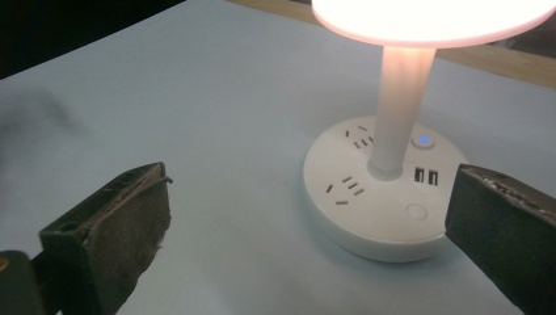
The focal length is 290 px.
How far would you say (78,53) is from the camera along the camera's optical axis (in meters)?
0.46

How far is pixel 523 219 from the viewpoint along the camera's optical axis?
0.208ft

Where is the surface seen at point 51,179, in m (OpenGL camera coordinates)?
(-0.221, -0.020, -0.277)

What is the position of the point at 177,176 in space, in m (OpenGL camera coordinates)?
(-0.091, -0.017, -0.260)

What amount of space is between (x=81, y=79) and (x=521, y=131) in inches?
20.68

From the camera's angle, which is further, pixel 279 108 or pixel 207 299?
pixel 279 108

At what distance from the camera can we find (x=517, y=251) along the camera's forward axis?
0.214 feet

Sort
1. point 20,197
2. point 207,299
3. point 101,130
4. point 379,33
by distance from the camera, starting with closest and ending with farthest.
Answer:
point 379,33 < point 207,299 < point 20,197 < point 101,130

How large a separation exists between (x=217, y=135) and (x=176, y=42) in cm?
24.3

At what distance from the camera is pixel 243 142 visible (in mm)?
279

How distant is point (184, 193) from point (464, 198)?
21.4 centimetres

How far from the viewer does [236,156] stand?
268 mm

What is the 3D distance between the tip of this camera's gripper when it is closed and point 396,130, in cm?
8.3

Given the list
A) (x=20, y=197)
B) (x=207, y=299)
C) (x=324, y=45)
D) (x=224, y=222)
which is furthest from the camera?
(x=324, y=45)

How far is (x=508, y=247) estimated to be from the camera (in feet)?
0.22

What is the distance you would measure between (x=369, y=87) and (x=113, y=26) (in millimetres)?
520

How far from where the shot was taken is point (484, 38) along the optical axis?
0.09 m

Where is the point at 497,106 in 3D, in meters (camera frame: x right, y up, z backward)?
(0.212, 0.049, -0.271)

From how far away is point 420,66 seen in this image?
0.437 ft

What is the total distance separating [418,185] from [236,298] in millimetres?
141

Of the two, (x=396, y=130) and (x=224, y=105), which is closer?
(x=396, y=130)

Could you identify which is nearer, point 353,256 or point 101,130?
point 353,256

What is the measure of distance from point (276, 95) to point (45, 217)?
24.9 centimetres

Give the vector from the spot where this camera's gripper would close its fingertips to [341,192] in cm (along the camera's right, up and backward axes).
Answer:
(3.5, -1.5, -8.0)

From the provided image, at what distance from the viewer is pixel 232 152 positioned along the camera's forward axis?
272mm

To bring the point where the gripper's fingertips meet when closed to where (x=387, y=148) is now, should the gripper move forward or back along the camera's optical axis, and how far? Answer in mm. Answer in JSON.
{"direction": "forward", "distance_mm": 64}

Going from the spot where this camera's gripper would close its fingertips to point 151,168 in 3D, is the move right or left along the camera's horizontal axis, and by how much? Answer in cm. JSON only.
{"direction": "left", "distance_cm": 4.6}
